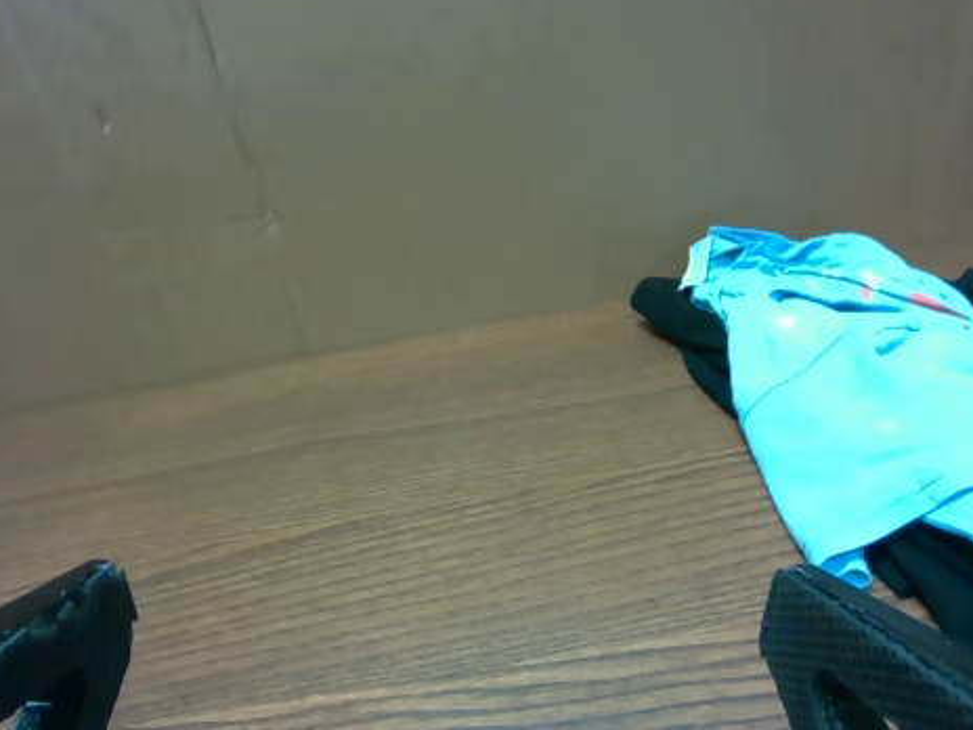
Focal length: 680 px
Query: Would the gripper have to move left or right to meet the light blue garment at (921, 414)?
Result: Looks like right.
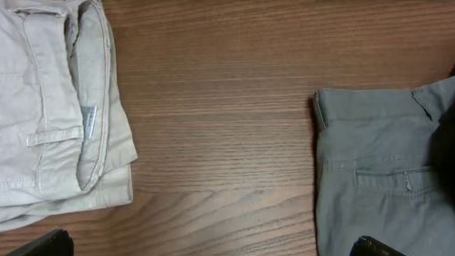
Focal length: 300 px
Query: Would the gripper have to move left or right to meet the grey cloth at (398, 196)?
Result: Looks like right.
